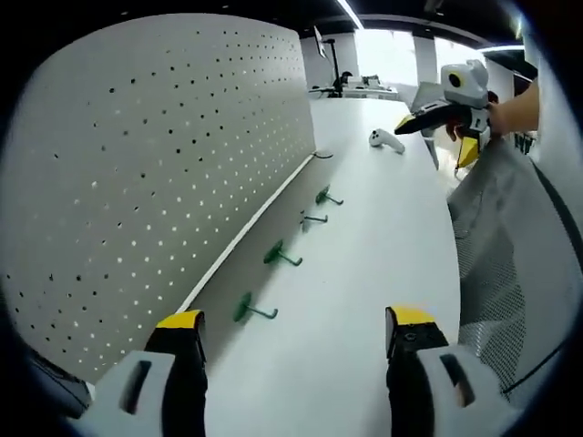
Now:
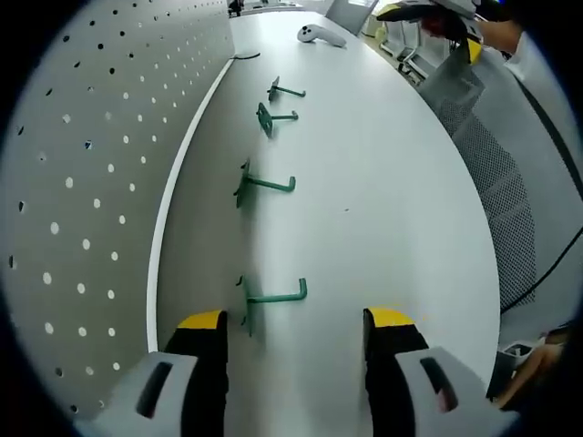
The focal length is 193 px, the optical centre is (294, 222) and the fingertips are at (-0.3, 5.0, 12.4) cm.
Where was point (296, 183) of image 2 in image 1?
[302, 262]
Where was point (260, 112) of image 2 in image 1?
[304, 212]
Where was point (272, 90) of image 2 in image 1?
[320, 196]
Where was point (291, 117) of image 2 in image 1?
[322, 220]
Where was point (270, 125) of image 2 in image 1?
[303, 223]
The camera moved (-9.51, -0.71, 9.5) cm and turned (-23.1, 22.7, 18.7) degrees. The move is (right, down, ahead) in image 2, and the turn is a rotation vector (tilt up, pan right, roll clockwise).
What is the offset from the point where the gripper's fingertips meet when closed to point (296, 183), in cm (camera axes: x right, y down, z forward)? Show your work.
Match in image 1: (302, 262)
Lens distortion: small
Without the rotation = (302, 262) rotated by (23.1, -22.7, -18.7) degrees = (223, 192)
Disparity in x = 223 − 296 = -73 px
Pixels from centre = 223 − 294 = -71 px
Depth = (focal length × move right − pixels from centre × move ahead) ÷ disparity = (193 × (-9.51) − (-71) × 9.5) ÷ (-73) = (-1835.43 − (-674.5)) ÷ (-73) = -1160.93 ÷ (-73) = 15.9 cm
Right of the camera = (x − centre x) × depth ÷ focal length = (296 − 294) × 15.9 ÷ 193 = 0.2 cm
Down from the camera = (y − centre y) × depth ÷ focal length = (183 − 222) × 15.9 ÷ 193 = -3.2 cm
From the fingertips = (right, down, depth) − fingertips = (0.2, -3.2, 15.9) − (-0.3, 5.0, 12.4) = (0.5, -8.2, 3.5) cm
Is that point where the fingertips would close? no
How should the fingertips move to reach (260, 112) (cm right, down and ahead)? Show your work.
Match in image 1: (304, 212)
Lens distortion: large, but it mostly cancels out here
Without the rotation = (304, 212) rotated by (23.1, -22.7, -18.7) degrees = (202, 135)
Disparity in x = 202 − 260 = -58 px
Pixels from centre = 202 − 294 = -92 px
Depth = (focal length × move right − pixels from centre × move ahead) ÷ disparity = (193 × (-9.51) − (-92) × 9.5) ÷ (-58) = (-1835.43 − (-874)) ÷ (-58) = -961.43 ÷ (-58) = 16.6 cm
Right of the camera ≈ -3.3 cm
Down from the camera ≈ -10.8 cm
From the fingertips = (right, down, depth) − fingertips = (-3.3, -10.8, 16.6) − (-0.3, 5.0, 12.4) = (-3.0, -15.8, 4.2) cm
Is that point where the fingertips would close? no
